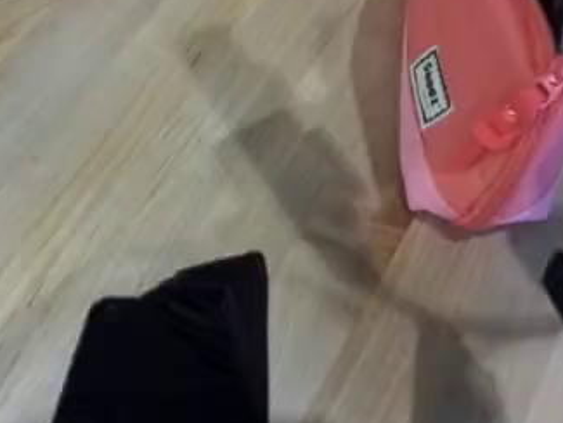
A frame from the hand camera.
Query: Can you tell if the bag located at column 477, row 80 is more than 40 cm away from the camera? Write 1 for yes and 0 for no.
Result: 0
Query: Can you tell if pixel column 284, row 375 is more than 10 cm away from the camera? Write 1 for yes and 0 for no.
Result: 1
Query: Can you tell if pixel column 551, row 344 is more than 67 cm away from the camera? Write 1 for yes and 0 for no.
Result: 0
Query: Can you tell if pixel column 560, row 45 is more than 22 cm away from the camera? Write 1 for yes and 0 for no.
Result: 1
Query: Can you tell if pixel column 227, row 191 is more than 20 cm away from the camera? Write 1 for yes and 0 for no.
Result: 1
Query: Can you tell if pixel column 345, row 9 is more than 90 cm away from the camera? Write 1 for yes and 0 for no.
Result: 0
